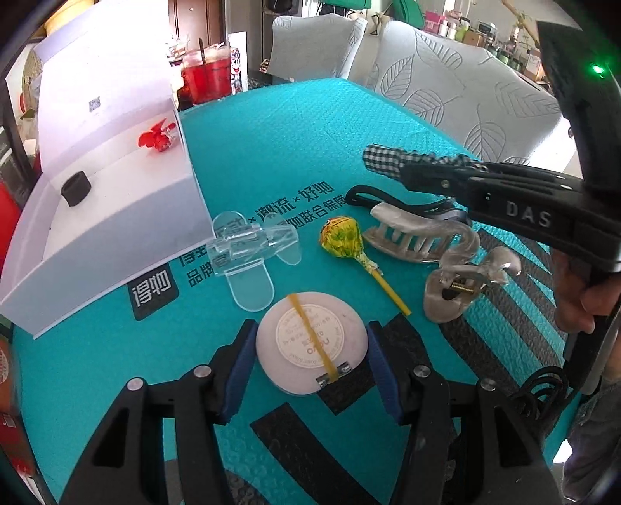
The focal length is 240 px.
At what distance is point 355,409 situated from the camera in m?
0.107

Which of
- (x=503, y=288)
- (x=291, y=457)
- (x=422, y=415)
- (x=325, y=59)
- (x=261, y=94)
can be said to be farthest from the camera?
(x=325, y=59)

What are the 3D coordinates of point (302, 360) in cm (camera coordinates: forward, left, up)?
(10.5, 0.3, -4.5)

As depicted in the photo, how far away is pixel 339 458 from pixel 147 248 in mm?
169

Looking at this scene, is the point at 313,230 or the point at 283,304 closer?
the point at 283,304

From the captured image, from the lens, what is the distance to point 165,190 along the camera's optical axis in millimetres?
110

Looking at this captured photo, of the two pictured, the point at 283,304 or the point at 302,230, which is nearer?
the point at 283,304

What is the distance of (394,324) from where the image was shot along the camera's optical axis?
134mm

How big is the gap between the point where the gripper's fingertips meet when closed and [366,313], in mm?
35

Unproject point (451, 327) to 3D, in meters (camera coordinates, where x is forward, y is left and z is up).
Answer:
(0.133, -0.094, -0.042)

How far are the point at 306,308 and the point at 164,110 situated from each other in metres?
0.300

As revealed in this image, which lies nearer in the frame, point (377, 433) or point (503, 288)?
point (377, 433)

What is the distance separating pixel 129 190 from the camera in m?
0.187

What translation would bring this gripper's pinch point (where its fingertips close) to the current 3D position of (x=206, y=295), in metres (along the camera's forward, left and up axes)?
(0.007, 0.064, 0.015)

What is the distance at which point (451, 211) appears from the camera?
0.161m

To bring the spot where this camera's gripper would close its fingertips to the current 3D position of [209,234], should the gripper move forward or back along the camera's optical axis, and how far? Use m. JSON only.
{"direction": "forward", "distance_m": 0.025}

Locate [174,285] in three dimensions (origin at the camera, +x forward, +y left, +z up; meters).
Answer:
(0.139, 0.089, -0.015)

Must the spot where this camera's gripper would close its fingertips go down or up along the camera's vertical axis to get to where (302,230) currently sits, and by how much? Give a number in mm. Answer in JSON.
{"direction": "up", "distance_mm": 58}

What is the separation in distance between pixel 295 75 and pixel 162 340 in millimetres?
852

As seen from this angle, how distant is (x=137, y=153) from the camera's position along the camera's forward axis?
0.222 meters

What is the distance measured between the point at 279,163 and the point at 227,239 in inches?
4.42

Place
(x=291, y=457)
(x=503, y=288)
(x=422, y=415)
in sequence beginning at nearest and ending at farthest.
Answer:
(x=422, y=415) < (x=291, y=457) < (x=503, y=288)

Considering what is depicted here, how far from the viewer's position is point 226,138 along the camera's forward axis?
23.7cm

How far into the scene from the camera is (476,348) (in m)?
0.124

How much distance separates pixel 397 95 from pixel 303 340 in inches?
20.57

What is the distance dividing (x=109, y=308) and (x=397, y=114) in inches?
16.03

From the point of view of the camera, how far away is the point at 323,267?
152mm
